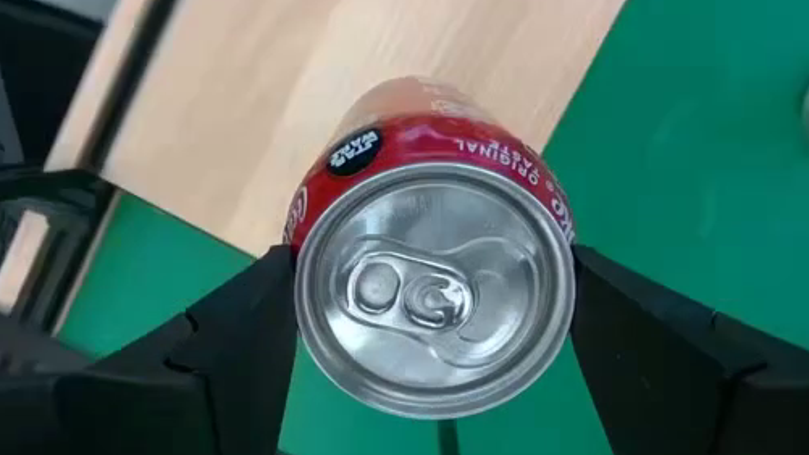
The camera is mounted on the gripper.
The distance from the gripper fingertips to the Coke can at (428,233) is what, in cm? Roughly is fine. 1
